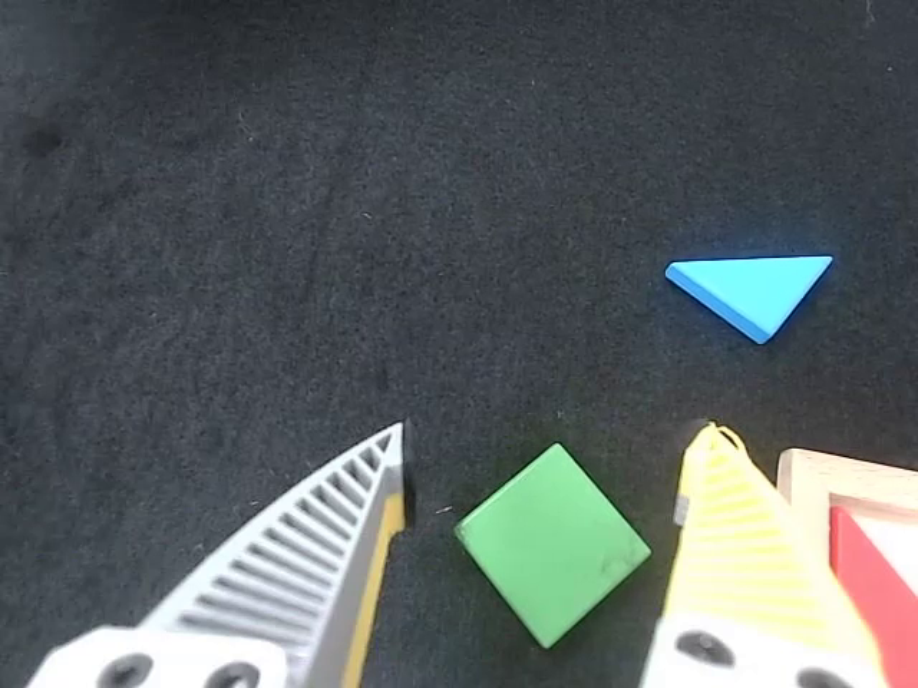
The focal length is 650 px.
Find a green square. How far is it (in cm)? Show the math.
Position in the image: (554, 542)
Edge pixels: (496, 591), (607, 499)
Span in the image = √((607 − 496)² + (591 − 499)²) = 144 px
True span ≈ 3.6 cm
Depth = focal length × true span / span in the image = 650 × 3.6 / 144 = 16.2 cm
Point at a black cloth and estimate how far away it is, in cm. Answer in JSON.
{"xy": [215, 217], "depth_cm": 20.7}
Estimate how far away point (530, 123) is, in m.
0.218
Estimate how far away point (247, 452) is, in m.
0.179
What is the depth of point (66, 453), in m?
0.179
